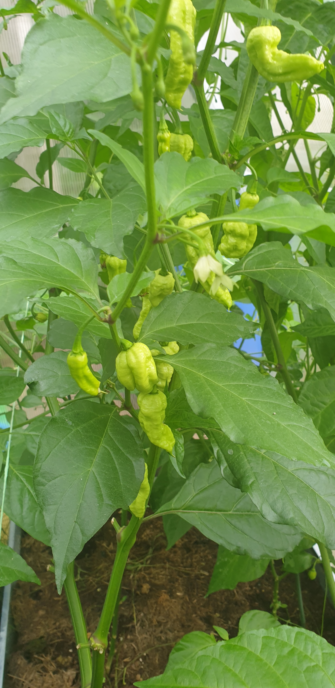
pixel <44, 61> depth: 32.5 centimeters
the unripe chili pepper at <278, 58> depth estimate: 40.7 centimeters
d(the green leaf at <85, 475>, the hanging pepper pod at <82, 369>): 8.1 centimeters
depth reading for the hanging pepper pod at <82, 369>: 38.8 centimeters
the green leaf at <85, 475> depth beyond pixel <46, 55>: 8.4 centimeters
